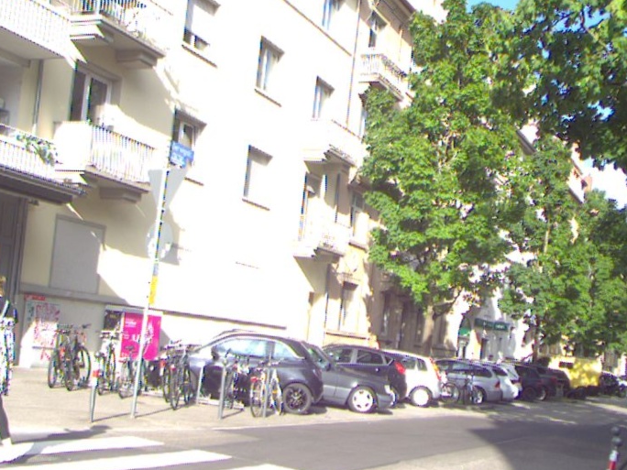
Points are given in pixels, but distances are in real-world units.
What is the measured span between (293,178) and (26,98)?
1240 cm

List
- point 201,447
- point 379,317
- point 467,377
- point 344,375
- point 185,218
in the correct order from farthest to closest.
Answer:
point 379,317 > point 467,377 > point 185,218 > point 344,375 > point 201,447

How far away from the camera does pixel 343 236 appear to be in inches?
1354

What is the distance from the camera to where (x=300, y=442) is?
12694 mm

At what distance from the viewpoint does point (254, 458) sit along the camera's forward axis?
10359mm

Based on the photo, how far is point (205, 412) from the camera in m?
15.0

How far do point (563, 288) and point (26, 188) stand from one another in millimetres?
31351

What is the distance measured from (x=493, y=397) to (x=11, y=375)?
24.2 m

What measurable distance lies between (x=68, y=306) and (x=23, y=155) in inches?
162

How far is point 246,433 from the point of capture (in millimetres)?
13156

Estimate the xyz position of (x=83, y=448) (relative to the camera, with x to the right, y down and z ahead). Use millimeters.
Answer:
(-2511, 2252, 9675)

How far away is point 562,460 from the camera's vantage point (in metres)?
15.3

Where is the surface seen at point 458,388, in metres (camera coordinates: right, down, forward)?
(4.55, 4.63, 28.02)

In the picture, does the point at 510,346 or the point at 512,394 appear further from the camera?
the point at 510,346

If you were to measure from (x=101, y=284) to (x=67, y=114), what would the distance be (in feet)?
12.9

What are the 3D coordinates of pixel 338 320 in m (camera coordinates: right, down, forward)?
(0.95, 3.17, 34.34)

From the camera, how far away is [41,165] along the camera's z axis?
18.5 metres

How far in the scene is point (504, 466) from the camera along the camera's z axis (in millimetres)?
13088

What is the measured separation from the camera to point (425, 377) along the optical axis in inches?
1005

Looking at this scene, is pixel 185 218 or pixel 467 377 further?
pixel 467 377

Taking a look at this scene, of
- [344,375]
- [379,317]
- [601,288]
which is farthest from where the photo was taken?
[601,288]

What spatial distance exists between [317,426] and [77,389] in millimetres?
4326

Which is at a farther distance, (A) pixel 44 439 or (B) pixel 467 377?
(B) pixel 467 377
